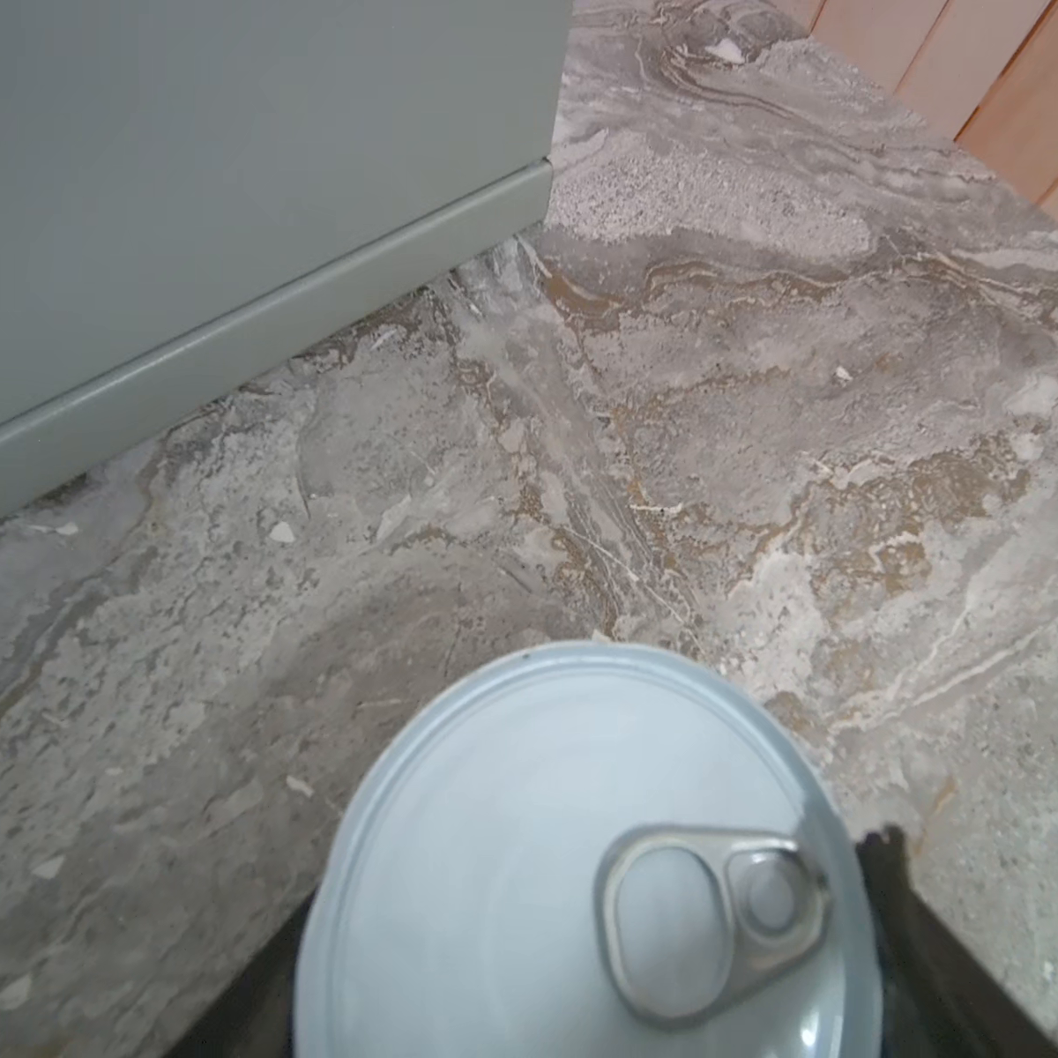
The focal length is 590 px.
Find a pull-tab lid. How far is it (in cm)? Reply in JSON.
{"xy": [592, 887], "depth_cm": 8.1}
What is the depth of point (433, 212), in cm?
17.9
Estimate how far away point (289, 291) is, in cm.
15.7
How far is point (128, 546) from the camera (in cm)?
14.2
